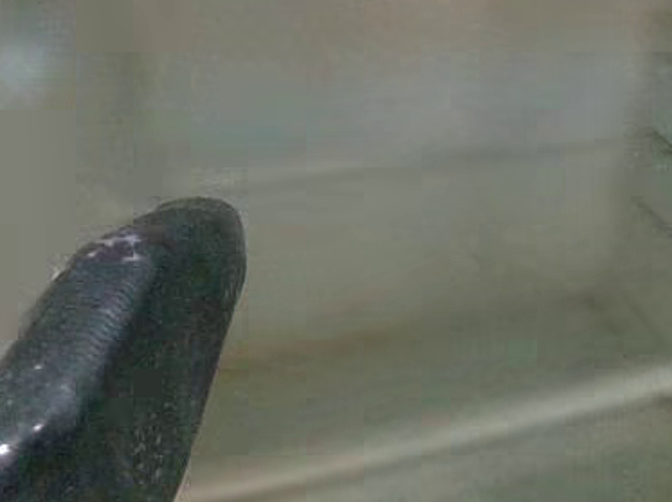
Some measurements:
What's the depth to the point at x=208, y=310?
~9.0 cm
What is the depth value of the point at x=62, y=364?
~6.6 cm
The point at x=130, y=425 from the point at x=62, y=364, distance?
~0.9 cm
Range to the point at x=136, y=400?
~7.1 cm
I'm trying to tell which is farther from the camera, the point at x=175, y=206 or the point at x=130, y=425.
The point at x=175, y=206
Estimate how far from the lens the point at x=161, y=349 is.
~7.6 cm
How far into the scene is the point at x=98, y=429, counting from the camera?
~6.6 cm
